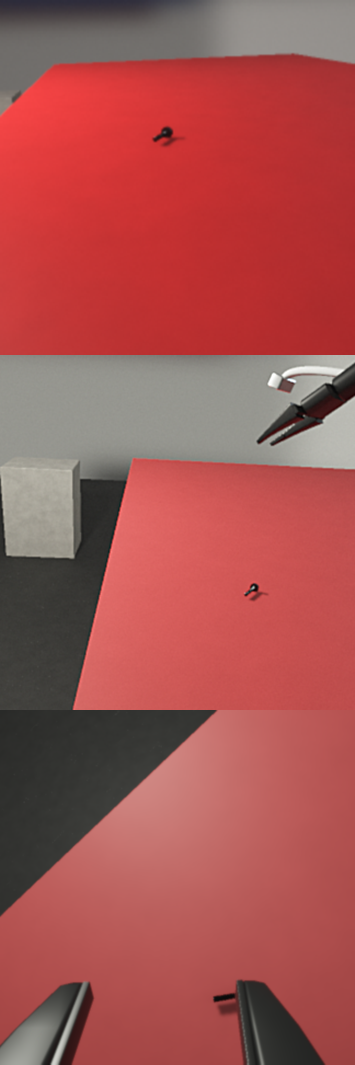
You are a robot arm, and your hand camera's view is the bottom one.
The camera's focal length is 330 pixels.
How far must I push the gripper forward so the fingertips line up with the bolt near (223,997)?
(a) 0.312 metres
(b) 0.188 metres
(b)
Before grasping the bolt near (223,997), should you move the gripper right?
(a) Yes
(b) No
(a)
